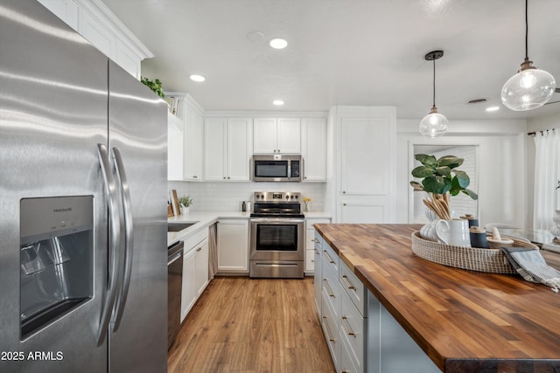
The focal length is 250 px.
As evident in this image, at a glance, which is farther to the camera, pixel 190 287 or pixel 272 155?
pixel 272 155

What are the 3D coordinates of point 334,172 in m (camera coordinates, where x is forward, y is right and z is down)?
(3.48, 0.76, -0.19)

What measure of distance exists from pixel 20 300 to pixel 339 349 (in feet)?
5.18

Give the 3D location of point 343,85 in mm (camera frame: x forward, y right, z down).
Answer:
(2793, 706, -1130)

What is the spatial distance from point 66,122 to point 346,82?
8.53 feet

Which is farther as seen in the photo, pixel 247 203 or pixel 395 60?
pixel 247 203

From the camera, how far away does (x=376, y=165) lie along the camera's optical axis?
3.48 meters

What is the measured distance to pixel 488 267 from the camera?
1094 mm

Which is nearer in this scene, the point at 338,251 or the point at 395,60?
the point at 338,251

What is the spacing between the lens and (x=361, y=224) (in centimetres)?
249

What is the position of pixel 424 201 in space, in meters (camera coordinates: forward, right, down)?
(1.35, 0.78, 0.08)

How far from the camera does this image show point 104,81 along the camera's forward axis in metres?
0.85

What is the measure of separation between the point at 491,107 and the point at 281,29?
11.7ft

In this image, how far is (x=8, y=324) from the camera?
54 centimetres

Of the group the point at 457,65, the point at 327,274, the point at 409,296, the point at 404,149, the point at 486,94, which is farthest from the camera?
the point at 404,149

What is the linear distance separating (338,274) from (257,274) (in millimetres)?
2080

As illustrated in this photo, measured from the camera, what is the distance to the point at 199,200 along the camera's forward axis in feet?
13.5

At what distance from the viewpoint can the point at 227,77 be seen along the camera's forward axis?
2629 mm

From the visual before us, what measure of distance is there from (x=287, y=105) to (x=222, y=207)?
1926 mm

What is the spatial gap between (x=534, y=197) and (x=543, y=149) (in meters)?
0.77

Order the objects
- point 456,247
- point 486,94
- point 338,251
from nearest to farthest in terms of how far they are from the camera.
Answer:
1. point 456,247
2. point 338,251
3. point 486,94

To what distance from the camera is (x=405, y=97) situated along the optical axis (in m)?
3.20

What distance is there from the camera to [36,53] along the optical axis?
24.1 inches
